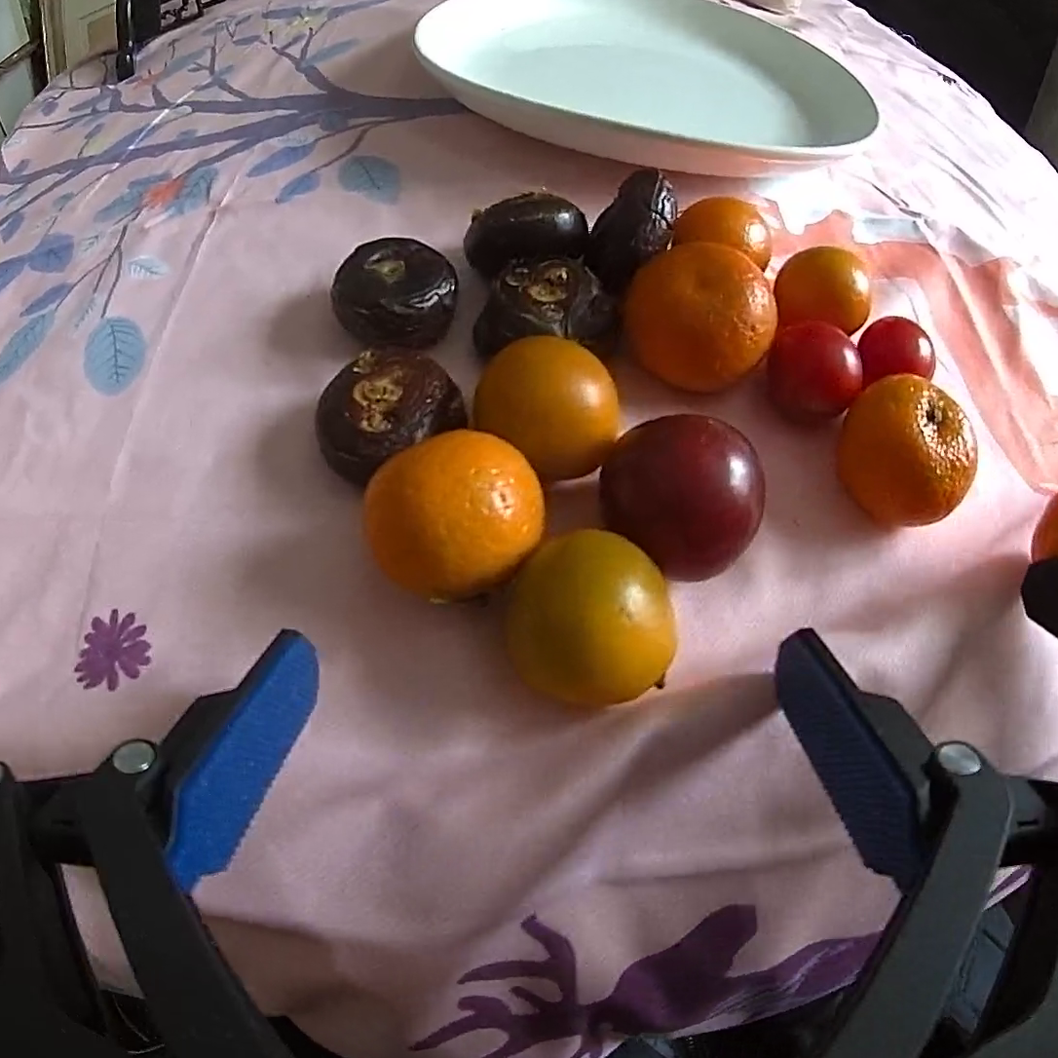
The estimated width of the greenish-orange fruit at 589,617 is 3 cm.
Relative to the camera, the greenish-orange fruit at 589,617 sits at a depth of 11 cm.
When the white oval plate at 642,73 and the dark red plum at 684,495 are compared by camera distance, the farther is the white oval plate.
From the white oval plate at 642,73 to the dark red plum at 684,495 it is 28 cm.
